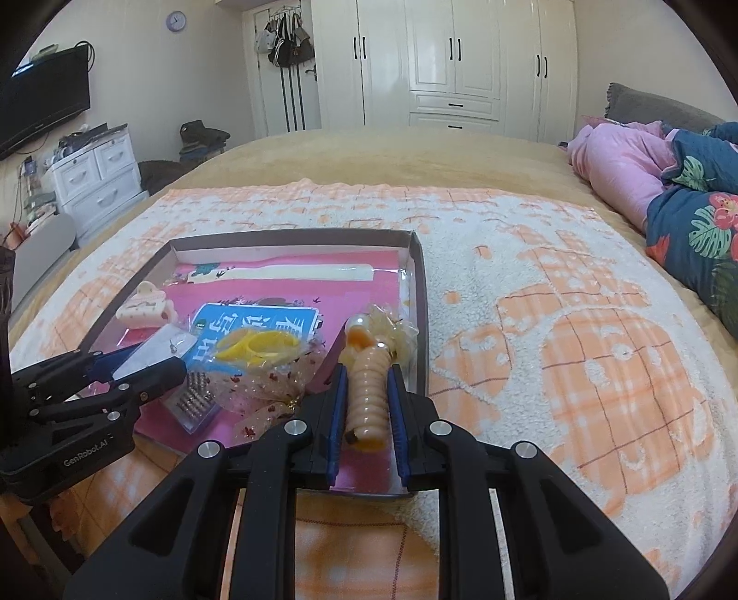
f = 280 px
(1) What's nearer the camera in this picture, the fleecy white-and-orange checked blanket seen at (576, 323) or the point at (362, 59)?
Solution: fleecy white-and-orange checked blanket seen at (576, 323)
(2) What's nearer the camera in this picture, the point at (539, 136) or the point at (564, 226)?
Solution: point at (564, 226)
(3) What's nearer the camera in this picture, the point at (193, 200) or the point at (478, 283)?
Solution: point at (478, 283)
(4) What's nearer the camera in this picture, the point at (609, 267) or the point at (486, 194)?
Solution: point at (609, 267)
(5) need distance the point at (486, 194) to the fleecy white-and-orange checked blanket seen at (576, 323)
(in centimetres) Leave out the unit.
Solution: 32.3
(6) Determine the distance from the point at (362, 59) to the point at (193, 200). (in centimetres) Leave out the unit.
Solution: 223.5
